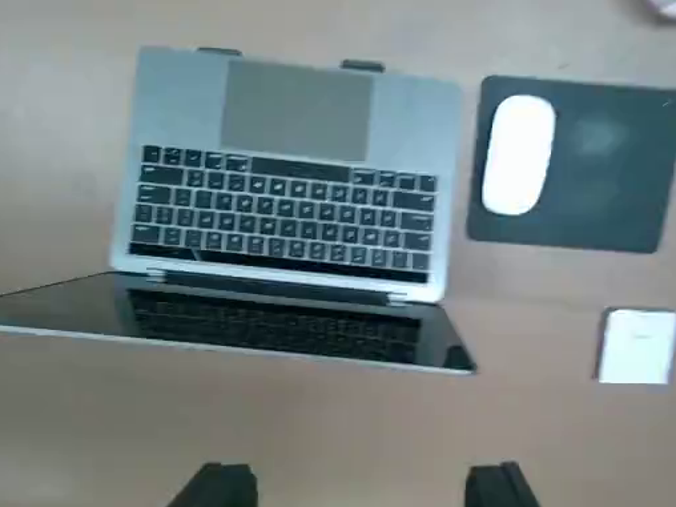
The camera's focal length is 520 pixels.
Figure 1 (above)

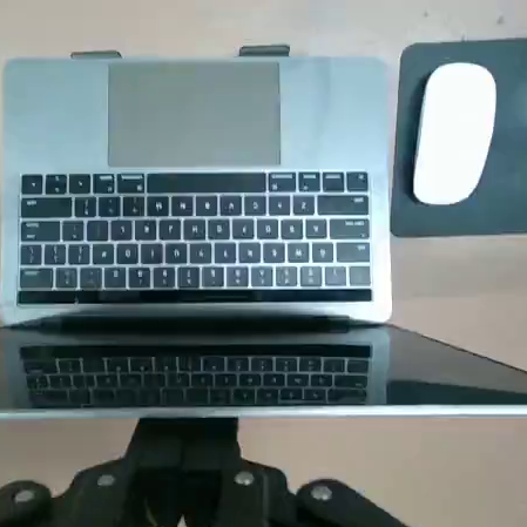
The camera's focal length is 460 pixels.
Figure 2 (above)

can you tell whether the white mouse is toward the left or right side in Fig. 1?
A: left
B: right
B
